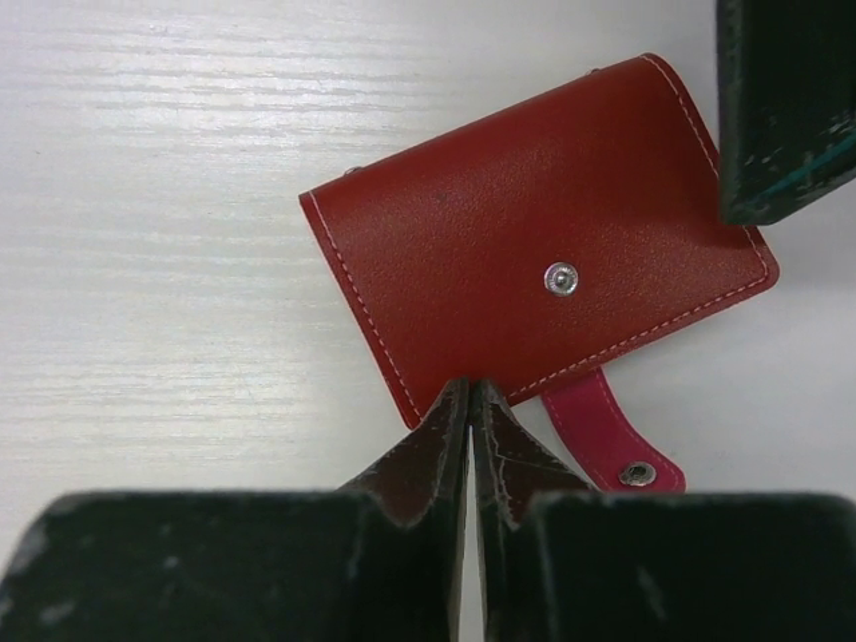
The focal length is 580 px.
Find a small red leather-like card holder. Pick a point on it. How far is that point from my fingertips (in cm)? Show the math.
Where the fingertips would meet: at (469, 388), depth ≈ 15.0 cm
Small red leather-like card holder: at (559, 190), depth ≈ 14.9 cm
Forward = object depth − fingertip depth = 14.9 − 15.0 = -0.1 cm
Right of the fingertips ≈ 2.3 cm
Down from the fingertips ≈ -5.1 cm
Total distance = √(forward² + right² + down²) = √((-0.1)² + 2.3² + (-5.1)²) = 5.6 cm
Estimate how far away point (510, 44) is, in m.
0.170
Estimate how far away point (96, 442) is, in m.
0.159
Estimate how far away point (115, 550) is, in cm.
3.2
